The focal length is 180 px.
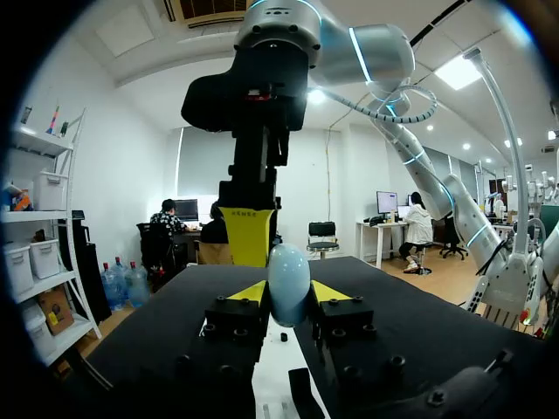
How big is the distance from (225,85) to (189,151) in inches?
126.45

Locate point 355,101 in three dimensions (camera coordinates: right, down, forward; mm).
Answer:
(935, -1542, 2091)

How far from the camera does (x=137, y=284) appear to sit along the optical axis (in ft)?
4.061

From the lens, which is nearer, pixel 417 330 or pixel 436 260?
pixel 417 330

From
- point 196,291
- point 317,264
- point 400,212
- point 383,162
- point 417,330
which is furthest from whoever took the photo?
point 383,162

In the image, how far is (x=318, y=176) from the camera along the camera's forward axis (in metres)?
3.000

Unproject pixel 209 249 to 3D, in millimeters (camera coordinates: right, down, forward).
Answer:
(-706, 324, 1514)

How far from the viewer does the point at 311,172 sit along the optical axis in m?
2.985

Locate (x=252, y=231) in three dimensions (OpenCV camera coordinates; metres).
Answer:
(-0.025, 0.013, 0.126)

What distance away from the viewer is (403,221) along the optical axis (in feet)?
7.514

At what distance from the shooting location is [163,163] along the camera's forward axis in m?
2.583

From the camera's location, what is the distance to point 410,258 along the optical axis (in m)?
2.166

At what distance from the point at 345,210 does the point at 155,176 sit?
321.0 centimetres

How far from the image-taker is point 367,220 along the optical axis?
8.158 ft

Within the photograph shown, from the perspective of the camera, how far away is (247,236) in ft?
0.421

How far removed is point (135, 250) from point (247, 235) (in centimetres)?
269.1

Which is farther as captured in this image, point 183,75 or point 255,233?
point 183,75

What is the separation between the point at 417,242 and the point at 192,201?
10.675ft

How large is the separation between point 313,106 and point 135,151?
8.592 ft

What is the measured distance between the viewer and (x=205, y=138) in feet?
8.980

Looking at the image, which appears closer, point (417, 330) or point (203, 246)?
point (417, 330)

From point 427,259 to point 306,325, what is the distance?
3243 millimetres

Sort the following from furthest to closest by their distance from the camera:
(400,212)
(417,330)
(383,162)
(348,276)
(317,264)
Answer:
(383,162), (400,212), (317,264), (348,276), (417,330)
